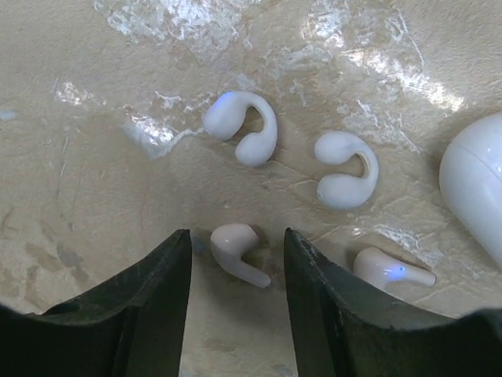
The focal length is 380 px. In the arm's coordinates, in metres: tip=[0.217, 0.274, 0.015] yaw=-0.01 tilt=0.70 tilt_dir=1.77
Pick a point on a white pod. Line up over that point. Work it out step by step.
White pod: at (234, 240)
Spot straight below the gripper: (236, 238)
Error right in the image ≈ -0.001 m
Error up in the image ≈ 0.000 m
Image right, in the arm's axes = (cos(yaw), sin(yaw)) = (cos(-0.01), sin(-0.01)) = (1.000, -0.010)
Image up, in the arm's axes = (-sin(yaw), cos(yaw)) = (0.010, 1.000)
Move = error right × image right + error up × image up = -0.001 × (1.000, -0.010) + 0.000 × (0.010, 1.000) = (-0.001, 0.000) m
New position = tip + move = (0.217, 0.274) + (-0.001, 0.000) = (0.216, 0.274) m
Length of the move = √((-0.001)² + 0.000²) = 0.001 m
Lined up to begin with (within 0.02 m)? 0.001 < 0.02, so yes
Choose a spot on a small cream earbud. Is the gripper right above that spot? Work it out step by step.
Small cream earbud: at (339, 190)
Spot straight below the gripper: (236, 238)
Error right in the image ≈ 0.037 m
Error up in the image ≈ 0.022 m
Image right, in the arm's axes = (cos(yaw), sin(yaw)) = (cos(-0.01), sin(-0.01)) = (1.000, -0.010)
Image up, in the arm's axes = (-sin(yaw), cos(yaw)) = (0.010, 1.000)
Move = error right × image right + error up × image up = 0.037 × (1.000, -0.010) + 0.022 × (0.010, 1.000) = (0.037, 0.022) m
New position = tip + move = (0.217, 0.274) + (0.037, 0.022) = (0.254, 0.296) m
Length of the move = √(0.037² + 0.022²) = 0.043 m
Lined up (within 0.02 m)? 0.043 ≥ 0.02, so no
